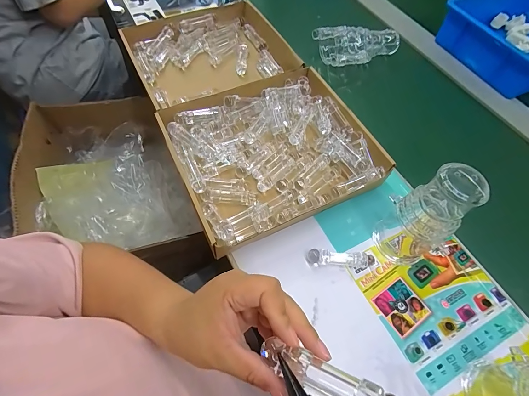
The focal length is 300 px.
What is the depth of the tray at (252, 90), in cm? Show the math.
Edge pixels: (206, 239), (391, 156)
Real size: about 34.9 cm
Size in the image = sqrt((391 - 206)^2 + (239 - 156)^2) = 203 px
Distance from the camera = focal length * real size / size in the image = 300 * 34.9 / 203 = 51.6 cm
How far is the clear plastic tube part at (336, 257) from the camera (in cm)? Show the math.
Edge pixels: (305, 256), (375, 261)
Real size: about 10.3 cm
Size in the image = sqrt((375 - 305)^2 + (261 - 256)^2) = 70 px
Distance from the camera = focal length * real size / size in the image = 300 * 10.3 / 70 = 44.1 cm
